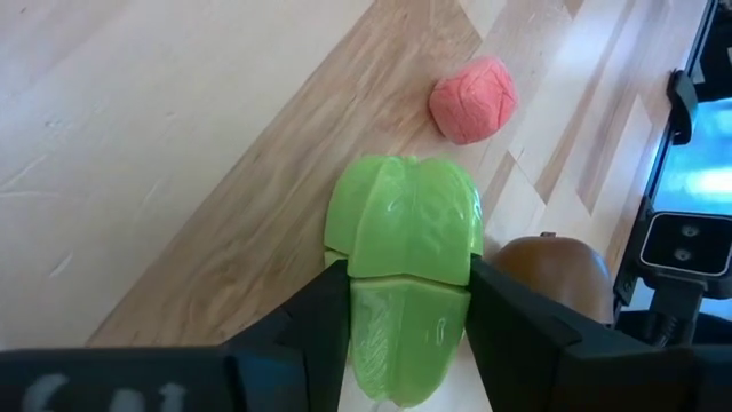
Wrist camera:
Question: camera distance: point (151, 57) less than point (405, 102)? Reply YES or NO.
Answer: YES

Question: Range to the table near (172, 206)?
Answer: The table near (172, 206) is at a depth of 9.6 centimetres.

Question: Estimate, in the real 3D scene, the distance from point (151, 57) to the table near (172, 206).
Answer: A straight line from point (151, 57) to the table near (172, 206) would be 3.8 centimetres long.

Question: Would you say point (593, 73) lies more than 40 centimetres from where the camera is? Reply YES or NO.
Answer: NO

Question: I want to know how far point (520, 203) is from point (495, 351).
Answer: Going straight from point (520, 203) to point (495, 351) covers 12.0 centimetres.

Question: Looking at this photo, what's the depth of point (520, 203)?
Answer: Relative to the camera, point (520, 203) sits at a depth of 18.5 centimetres.

